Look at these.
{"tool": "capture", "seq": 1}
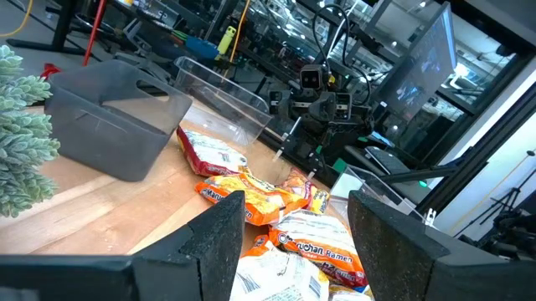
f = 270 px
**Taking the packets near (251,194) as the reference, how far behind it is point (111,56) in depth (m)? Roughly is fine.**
2.6 m

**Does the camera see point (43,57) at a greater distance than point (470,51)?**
no

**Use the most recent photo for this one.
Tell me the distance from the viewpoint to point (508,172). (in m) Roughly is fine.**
2.8 m

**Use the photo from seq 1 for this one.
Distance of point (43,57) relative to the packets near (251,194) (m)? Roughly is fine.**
2.7 m

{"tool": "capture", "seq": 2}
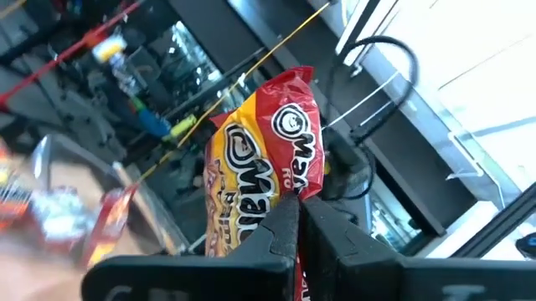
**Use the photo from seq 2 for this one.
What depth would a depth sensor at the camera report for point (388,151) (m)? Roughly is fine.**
3.5 m

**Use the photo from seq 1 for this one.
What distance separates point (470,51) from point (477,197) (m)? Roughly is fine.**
1.7 m

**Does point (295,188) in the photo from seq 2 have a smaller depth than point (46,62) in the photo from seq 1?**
yes

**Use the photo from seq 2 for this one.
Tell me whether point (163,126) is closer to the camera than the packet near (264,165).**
no

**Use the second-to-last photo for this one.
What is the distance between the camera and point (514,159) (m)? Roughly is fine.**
2.8 m

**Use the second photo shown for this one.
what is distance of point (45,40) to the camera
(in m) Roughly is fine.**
2.3 m

